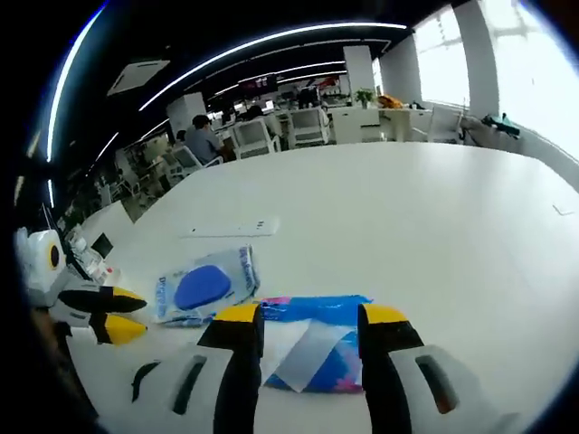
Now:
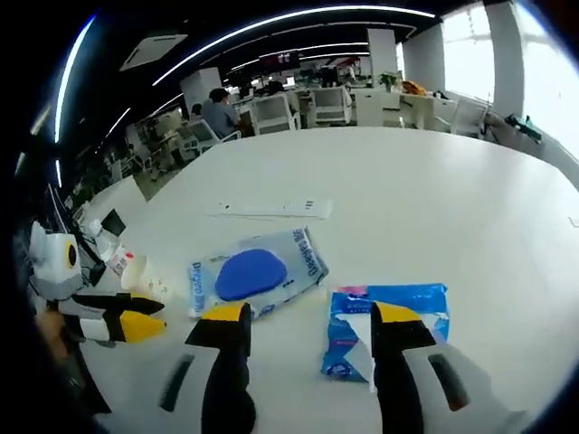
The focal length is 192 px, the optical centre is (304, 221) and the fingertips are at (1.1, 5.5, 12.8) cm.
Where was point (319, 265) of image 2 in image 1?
[253, 279]
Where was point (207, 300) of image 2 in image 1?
[168, 309]
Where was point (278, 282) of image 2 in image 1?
[222, 293]
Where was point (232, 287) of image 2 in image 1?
[188, 297]
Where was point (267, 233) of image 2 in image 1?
[218, 251]
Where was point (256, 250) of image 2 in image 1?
[208, 266]
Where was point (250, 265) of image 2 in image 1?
[202, 279]
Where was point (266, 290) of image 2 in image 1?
[213, 300]
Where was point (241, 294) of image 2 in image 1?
[193, 303]
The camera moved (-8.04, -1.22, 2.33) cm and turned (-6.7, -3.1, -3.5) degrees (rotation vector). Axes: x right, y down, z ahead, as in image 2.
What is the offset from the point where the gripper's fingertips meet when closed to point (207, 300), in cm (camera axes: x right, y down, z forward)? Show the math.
Match in image 1: (168, 309)
Lens distortion: too large to triangulate
Depth ≈ 23.9 cm
Right of the camera ≈ -14.3 cm
Down from the camera ≈ 11.7 cm
Offset = (right, down, depth) - fingertips = (-14.3, 11.7, 23.9) - (1.1, 5.5, 12.8) = (-15.4, 6.2, 11.1) cm
If I closed now, would that point be between the fingertips? no
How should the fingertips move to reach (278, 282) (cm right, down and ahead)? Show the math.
Match in image 1: (222, 293)
Lens distortion: too large to triangulate
Depth ≈ 24.7 cm
Right of the camera ≈ -3.5 cm
Down from the camera ≈ 8.2 cm
Offset = (right, down, depth) - fingertips = (-3.5, 8.2, 24.7) - (1.1, 5.5, 12.8) = (-4.6, 2.7, 11.9) cm
If I closed now, would that point be between the fingertips? no
